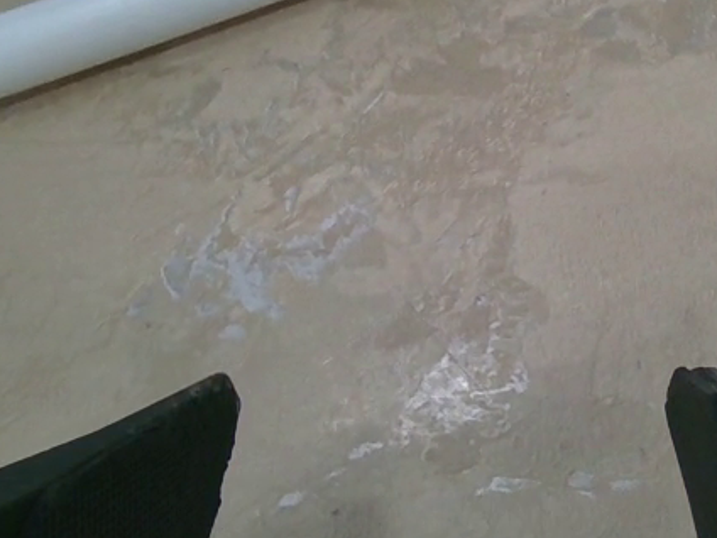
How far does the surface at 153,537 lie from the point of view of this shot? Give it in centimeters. approximately 12 cm
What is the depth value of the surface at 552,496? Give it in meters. approximately 0.17 m
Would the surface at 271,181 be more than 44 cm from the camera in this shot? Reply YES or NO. NO
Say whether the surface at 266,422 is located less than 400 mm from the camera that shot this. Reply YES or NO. YES
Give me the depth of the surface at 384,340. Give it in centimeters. approximately 21 cm
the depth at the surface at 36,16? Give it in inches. approximately 11 in
